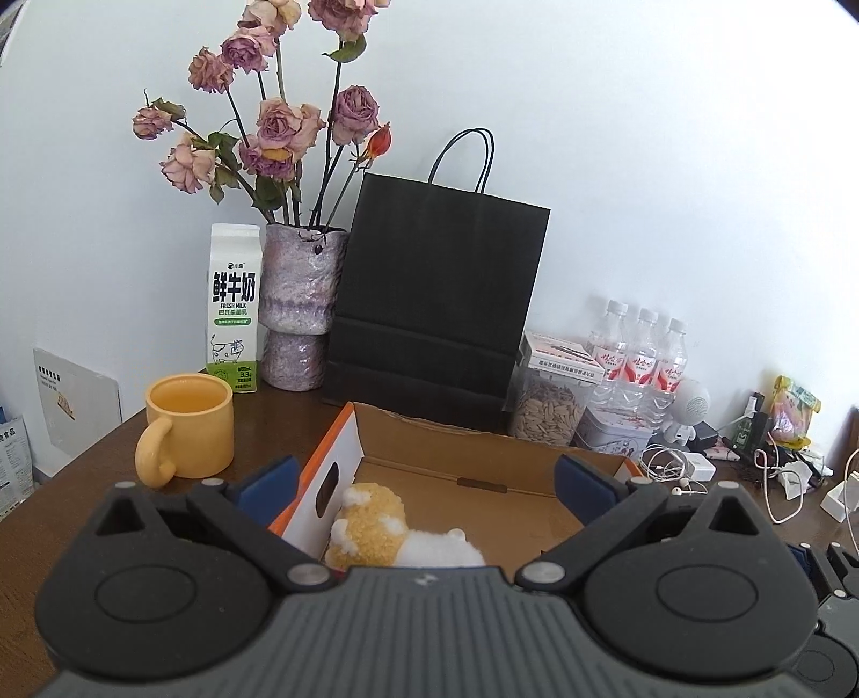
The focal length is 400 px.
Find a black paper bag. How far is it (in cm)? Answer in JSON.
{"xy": [439, 267], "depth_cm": 50.8}
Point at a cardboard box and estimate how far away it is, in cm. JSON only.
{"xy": [490, 486], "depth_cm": 43.5}
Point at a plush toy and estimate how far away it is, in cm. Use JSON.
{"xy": [371, 534], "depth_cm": 26.2}
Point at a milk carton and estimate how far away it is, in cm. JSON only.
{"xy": [237, 253], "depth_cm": 46.2}
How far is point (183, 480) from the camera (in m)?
0.331
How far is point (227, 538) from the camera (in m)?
0.068
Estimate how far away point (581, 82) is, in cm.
50.3
